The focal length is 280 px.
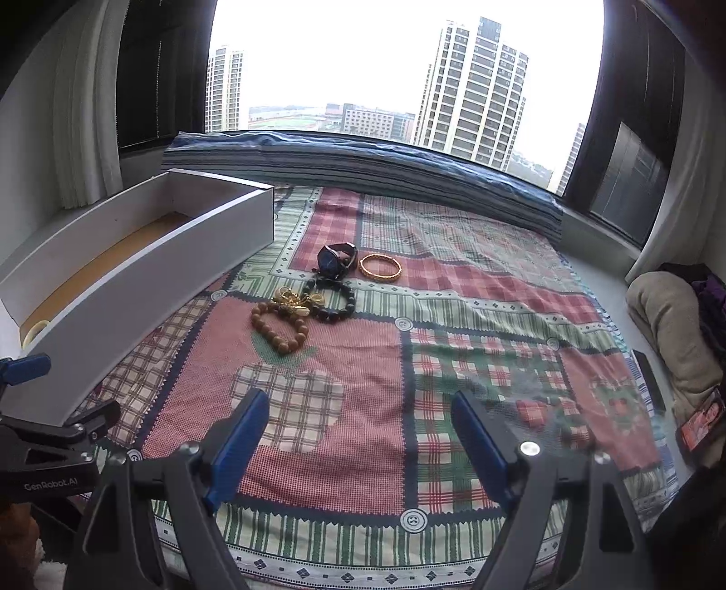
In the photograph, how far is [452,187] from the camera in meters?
0.621

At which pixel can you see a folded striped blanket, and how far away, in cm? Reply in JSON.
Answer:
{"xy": [363, 166], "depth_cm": 61.3}

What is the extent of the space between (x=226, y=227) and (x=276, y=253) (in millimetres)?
104

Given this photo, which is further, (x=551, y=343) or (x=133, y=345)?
(x=551, y=343)

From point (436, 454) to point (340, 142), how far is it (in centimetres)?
70.4

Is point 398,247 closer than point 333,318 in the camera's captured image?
No

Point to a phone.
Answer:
(701, 420)

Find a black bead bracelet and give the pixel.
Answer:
(334,302)

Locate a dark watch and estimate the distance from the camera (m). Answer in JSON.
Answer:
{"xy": [334, 260], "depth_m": 0.374}

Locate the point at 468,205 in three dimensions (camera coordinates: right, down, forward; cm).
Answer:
(28.1, -27.7, 63.7)

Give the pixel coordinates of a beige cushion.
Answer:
(672,327)

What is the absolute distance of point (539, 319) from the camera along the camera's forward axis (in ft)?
1.241

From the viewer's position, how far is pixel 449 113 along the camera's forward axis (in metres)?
0.622

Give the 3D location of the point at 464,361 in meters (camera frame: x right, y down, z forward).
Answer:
(0.126, 0.057, 0.312)

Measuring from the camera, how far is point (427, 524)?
17.4cm

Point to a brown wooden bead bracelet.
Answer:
(279, 329)

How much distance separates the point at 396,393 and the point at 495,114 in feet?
2.732

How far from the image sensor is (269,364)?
275mm

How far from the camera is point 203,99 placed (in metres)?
0.589

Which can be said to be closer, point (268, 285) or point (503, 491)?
point (503, 491)

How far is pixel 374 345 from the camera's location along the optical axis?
1.023ft

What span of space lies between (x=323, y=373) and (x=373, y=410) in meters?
0.062

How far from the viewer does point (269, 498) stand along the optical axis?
175 millimetres
